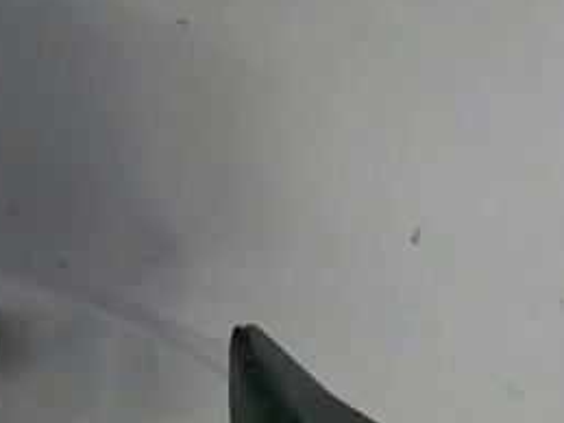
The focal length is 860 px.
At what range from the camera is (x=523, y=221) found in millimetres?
244

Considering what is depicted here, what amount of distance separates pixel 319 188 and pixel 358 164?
11mm

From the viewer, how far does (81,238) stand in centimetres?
15.7

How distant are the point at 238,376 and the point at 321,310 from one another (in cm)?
7.1

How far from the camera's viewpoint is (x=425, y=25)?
0.19 m

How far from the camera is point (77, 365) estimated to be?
16.8cm

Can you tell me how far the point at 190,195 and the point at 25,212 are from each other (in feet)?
0.12

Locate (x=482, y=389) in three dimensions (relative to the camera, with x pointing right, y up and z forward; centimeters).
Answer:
(6.0, -5.4, 27.1)

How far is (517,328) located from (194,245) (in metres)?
0.13

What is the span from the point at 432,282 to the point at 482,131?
0.136 feet

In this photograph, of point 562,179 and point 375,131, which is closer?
point 375,131

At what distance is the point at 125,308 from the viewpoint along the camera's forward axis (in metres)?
0.17

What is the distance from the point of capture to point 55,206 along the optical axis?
0.15 metres

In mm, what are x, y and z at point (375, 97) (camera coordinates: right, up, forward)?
(19, 24, 189)

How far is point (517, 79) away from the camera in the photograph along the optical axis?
216mm

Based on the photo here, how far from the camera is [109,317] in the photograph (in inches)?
6.61

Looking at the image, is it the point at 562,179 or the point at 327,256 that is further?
the point at 562,179

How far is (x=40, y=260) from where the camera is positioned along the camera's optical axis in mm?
153

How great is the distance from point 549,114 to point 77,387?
0.452 feet

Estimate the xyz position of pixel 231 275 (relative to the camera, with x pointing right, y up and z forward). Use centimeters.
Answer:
(-1.1, -1.4, 18.5)
